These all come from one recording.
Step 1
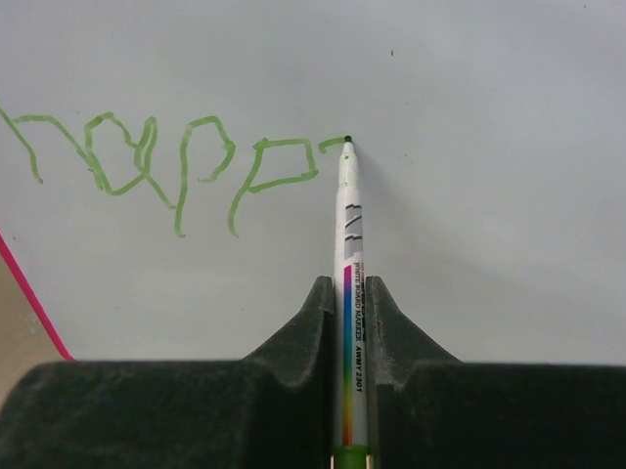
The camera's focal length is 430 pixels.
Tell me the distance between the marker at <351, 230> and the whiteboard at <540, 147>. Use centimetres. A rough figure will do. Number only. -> 10
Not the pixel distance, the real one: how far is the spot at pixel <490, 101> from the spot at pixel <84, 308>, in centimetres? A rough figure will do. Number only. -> 26
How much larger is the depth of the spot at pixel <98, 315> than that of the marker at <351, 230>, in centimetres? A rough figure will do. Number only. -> 14
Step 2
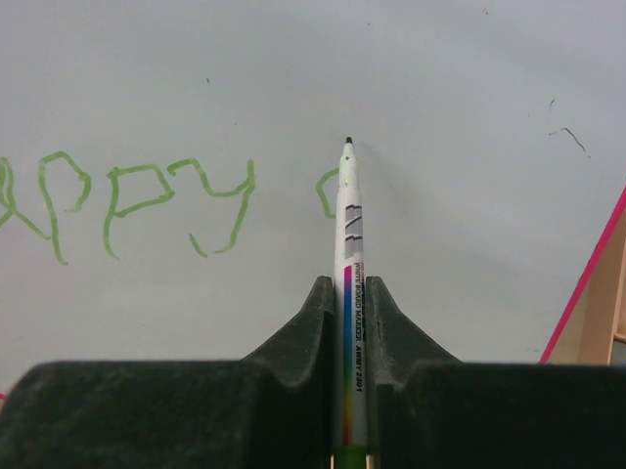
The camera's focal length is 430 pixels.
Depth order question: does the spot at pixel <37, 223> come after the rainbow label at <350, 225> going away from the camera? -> Yep.
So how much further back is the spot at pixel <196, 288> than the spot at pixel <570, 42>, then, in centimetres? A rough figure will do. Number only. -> 9
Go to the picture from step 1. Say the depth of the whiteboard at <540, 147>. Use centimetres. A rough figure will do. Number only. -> 18
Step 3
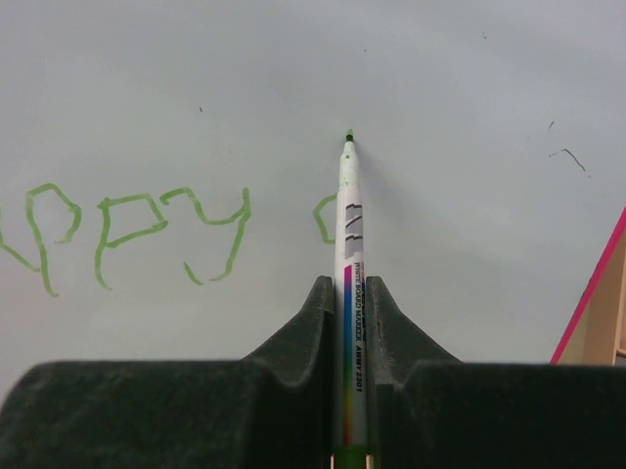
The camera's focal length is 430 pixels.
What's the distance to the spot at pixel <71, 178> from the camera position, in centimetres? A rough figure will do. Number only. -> 20
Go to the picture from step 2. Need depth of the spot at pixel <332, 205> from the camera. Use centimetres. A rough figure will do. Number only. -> 22
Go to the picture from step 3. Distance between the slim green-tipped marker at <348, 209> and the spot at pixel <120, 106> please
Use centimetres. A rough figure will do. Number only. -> 10
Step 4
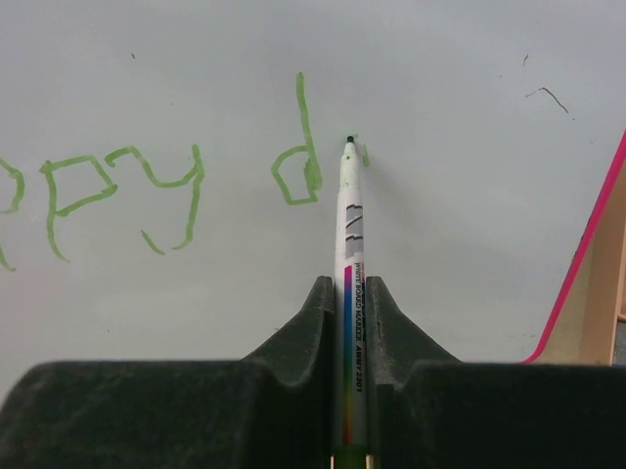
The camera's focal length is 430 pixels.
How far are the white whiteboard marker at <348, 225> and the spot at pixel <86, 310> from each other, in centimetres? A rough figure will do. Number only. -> 19
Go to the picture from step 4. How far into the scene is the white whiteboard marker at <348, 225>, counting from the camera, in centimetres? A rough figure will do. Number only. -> 14
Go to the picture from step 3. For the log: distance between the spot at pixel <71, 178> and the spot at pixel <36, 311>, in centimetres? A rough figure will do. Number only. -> 10
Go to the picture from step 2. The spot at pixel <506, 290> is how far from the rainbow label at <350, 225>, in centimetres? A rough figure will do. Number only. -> 16
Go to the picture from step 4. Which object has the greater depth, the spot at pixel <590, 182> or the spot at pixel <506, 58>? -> spot at pixel <590, 182>
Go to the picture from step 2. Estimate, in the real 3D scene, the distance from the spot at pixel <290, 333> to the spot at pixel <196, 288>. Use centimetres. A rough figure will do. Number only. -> 18
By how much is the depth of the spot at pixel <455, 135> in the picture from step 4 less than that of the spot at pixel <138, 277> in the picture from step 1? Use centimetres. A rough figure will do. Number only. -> 7
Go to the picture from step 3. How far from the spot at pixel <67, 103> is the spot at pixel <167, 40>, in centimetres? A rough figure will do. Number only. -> 5
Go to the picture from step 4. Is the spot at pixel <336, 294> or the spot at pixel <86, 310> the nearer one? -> spot at pixel <336, 294>
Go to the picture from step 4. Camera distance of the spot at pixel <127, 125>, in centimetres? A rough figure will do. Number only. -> 19
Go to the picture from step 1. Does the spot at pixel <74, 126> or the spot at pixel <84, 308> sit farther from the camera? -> spot at pixel <84, 308>
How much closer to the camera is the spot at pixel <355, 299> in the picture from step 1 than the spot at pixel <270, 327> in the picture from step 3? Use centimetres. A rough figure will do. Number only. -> 14
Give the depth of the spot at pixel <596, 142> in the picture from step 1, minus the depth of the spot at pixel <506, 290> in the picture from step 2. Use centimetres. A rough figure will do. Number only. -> -9
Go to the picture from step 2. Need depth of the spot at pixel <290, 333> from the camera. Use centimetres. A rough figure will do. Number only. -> 9
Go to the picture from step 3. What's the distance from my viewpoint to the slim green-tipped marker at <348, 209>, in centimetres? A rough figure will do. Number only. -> 16
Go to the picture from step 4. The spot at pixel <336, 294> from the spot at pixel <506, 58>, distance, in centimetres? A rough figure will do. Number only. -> 12
